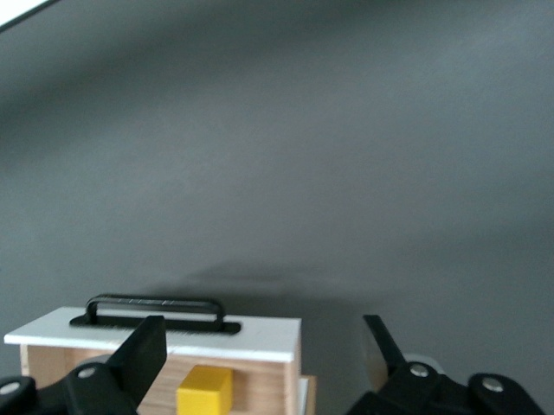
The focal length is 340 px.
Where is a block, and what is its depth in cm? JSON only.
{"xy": [204, 393], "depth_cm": 36.0}
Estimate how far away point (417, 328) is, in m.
0.488
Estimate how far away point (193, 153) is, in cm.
49.3
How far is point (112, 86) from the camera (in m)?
0.494
